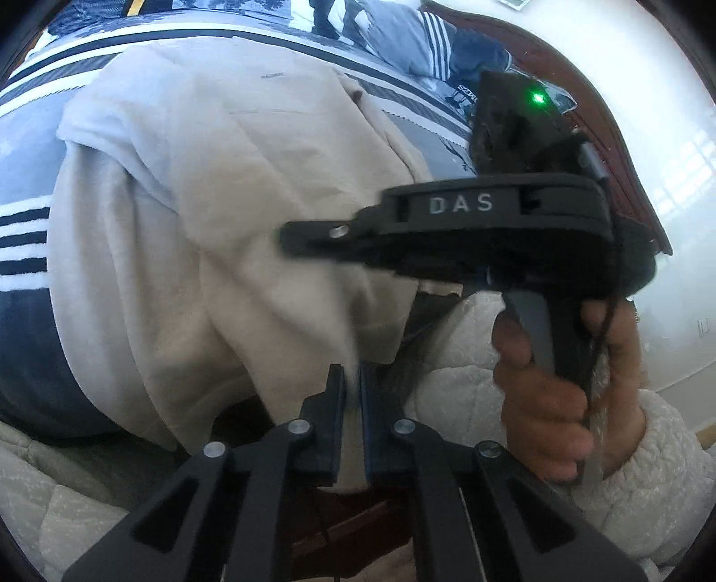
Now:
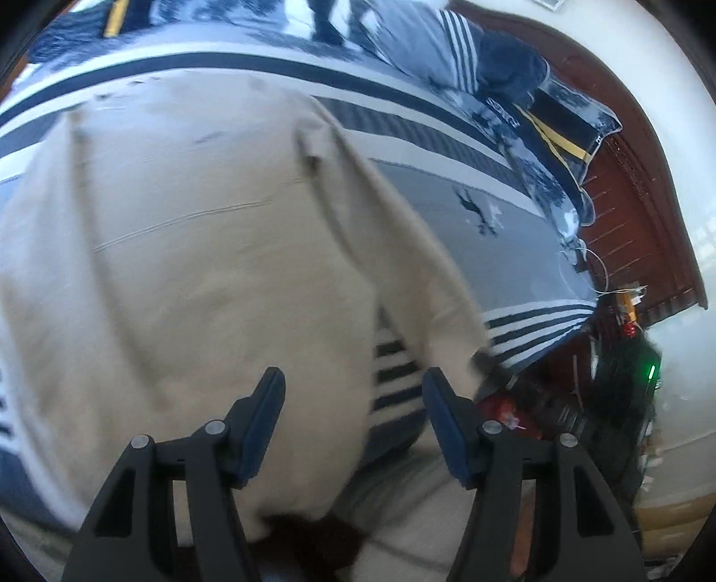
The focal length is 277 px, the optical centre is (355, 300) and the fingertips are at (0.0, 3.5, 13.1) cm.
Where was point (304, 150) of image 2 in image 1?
[348, 89]
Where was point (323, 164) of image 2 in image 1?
[359, 100]
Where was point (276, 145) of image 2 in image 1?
[326, 84]
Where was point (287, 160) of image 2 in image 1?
[338, 91]
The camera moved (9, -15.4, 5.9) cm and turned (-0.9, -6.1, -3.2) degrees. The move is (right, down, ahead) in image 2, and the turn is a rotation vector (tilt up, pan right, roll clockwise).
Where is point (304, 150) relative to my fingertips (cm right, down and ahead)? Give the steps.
Same point in image 1: (348, 89)
Lens distortion: too large to triangulate
Depth ≈ 26.6 cm
Right of the camera ≈ -5.5 cm
Down from the camera ≈ -16.3 cm
From the fingertips = (right, down, depth) - fingertips = (-5.5, -16.3, 26.6) - (0.0, 3.5, 13.1) = (-5.5, -19.8, 13.5) cm
Between the fingers? no
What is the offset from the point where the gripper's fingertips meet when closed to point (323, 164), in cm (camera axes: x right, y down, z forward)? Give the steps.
Same point in image 1: (359, 100)
Lens distortion: too large to triangulate
Depth ≈ 26.8 cm
Right of the camera ≈ -3.4 cm
Down from the camera ≈ -14.5 cm
From the fingertips = (right, down, depth) - fingertips = (-3.4, -14.5, 26.8) - (0.0, 3.5, 13.1) = (-3.4, -18.0, 13.7) cm
Between the fingers? no
